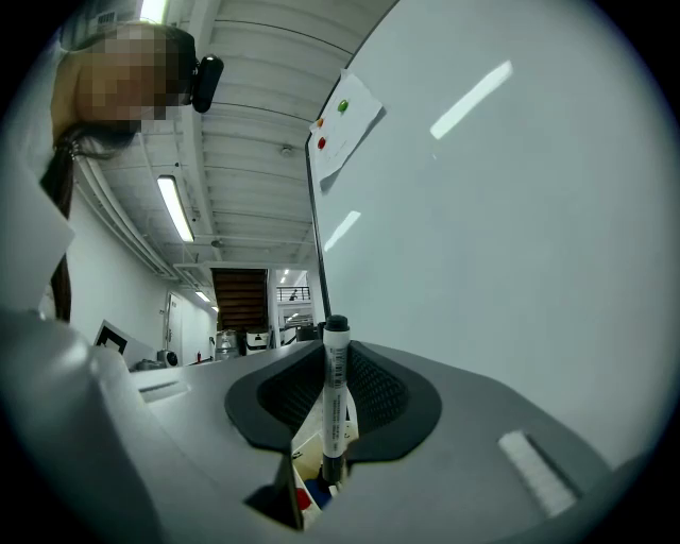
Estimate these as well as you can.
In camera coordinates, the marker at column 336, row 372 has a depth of 9cm.
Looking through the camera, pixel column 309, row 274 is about 343cm away.
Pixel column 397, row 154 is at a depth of 14cm.
